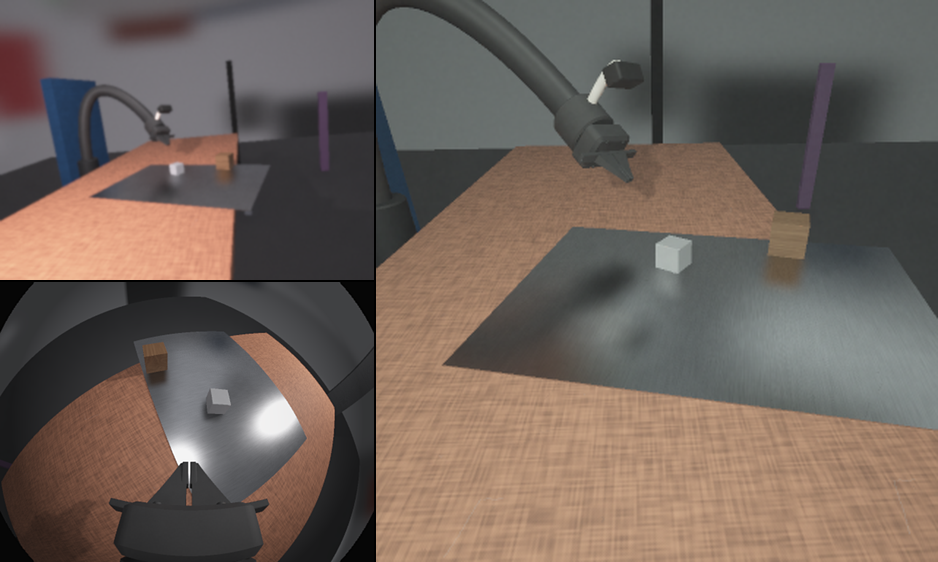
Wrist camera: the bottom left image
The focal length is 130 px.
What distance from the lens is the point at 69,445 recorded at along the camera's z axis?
0.546 feet

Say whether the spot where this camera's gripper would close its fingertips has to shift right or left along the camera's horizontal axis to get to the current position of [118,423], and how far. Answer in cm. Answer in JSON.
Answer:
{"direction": "left", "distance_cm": 11.8}

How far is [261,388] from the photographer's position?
276mm

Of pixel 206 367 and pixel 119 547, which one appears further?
pixel 206 367

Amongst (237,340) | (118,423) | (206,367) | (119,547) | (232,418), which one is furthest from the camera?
(237,340)

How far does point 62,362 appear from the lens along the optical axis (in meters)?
1.273

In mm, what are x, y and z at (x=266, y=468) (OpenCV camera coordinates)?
(144, 84, 193)

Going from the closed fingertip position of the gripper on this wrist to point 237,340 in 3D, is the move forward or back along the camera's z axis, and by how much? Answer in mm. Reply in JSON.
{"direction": "forward", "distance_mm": 256}

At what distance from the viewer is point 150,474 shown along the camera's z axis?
0.173 metres

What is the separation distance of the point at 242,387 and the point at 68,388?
1836 mm

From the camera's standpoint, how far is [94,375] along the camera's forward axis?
119.8cm

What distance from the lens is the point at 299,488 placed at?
0.180m

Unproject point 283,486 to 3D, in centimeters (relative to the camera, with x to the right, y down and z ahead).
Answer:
(18.9, 12.7, 18.1)

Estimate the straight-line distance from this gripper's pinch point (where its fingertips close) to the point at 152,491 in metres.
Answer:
0.095

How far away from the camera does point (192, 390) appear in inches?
9.54

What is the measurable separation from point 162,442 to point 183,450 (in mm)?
35

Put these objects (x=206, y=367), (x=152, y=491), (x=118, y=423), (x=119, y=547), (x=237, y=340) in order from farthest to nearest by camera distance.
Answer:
1. (x=237, y=340)
2. (x=206, y=367)
3. (x=118, y=423)
4. (x=152, y=491)
5. (x=119, y=547)

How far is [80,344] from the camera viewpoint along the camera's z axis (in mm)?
1487

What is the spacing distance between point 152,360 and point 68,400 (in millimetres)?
1537

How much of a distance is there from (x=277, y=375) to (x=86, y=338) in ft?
9.672

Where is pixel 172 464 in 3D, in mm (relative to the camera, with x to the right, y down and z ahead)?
(-22, 62, 183)

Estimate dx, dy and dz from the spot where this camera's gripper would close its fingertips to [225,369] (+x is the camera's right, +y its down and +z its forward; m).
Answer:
(0.090, -0.163, 0.169)

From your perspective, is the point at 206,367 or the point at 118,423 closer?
the point at 118,423

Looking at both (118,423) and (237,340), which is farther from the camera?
(237,340)

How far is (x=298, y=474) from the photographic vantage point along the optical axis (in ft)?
0.634

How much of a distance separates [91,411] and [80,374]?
5.479 feet

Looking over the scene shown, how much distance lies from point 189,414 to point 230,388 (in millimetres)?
112
